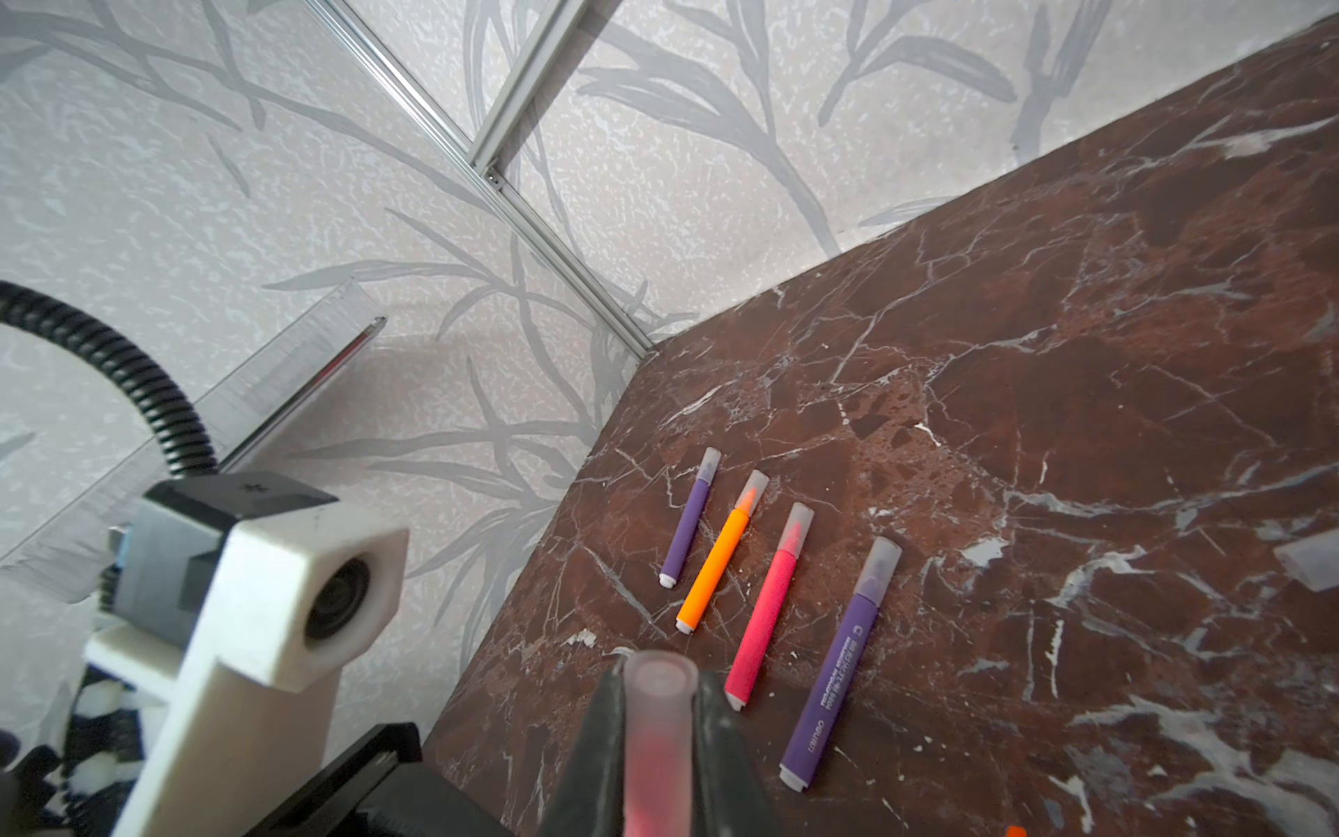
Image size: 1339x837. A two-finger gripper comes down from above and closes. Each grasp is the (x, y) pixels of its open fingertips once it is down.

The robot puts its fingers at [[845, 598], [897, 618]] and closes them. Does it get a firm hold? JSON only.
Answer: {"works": true}

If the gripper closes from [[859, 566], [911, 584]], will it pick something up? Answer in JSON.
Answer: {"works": false, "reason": "off_balance"}

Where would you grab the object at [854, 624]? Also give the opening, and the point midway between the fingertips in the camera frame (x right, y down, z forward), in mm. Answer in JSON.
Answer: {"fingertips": [[824, 647], [877, 673]], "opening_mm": 33, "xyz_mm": [109, 123, 262]}

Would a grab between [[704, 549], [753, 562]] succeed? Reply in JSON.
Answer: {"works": true}

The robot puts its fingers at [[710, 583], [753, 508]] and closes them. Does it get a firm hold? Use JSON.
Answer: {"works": false, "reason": "too_narrow"}

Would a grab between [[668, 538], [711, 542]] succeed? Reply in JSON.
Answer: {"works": true}

